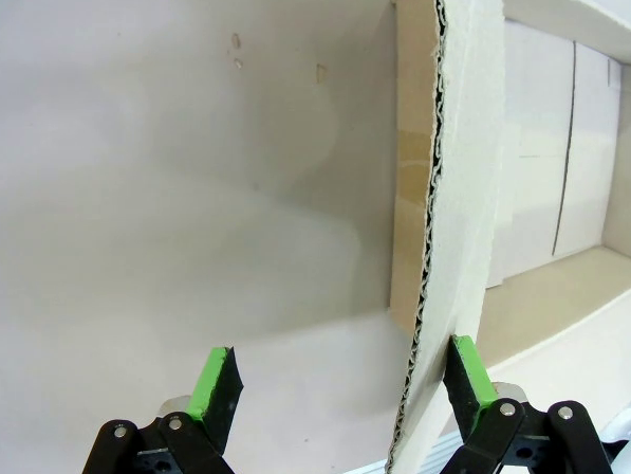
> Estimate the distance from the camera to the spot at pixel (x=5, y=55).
15.5 centimetres
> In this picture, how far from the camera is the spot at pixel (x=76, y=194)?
20.6 centimetres
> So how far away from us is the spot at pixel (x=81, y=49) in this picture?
18.0 centimetres
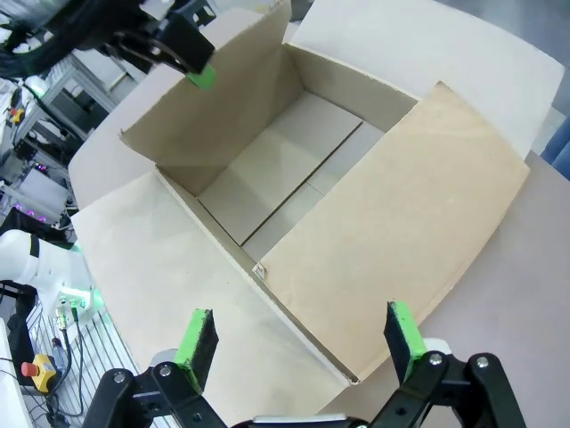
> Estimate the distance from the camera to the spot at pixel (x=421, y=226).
23.7 centimetres
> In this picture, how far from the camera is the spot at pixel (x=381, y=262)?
23.6 centimetres
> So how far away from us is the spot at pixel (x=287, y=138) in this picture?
45.7 centimetres
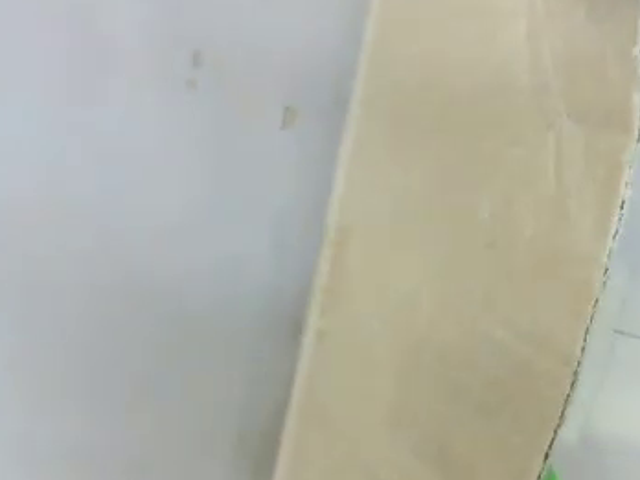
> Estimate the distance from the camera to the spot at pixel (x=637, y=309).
25.2 centimetres
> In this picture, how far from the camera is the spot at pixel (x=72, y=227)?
33.9 centimetres
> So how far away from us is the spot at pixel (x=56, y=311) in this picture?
34.2 centimetres
